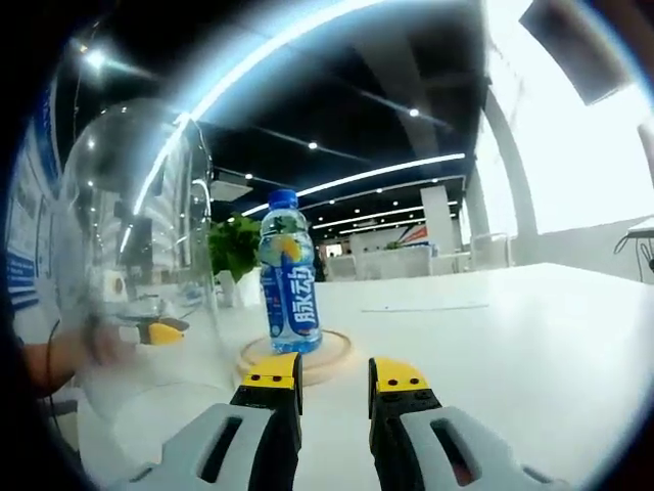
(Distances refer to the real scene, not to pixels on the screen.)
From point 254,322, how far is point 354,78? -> Approximately 2.68 m
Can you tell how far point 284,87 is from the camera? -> Approximately 1.94 m
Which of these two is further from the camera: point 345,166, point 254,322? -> Point 345,166
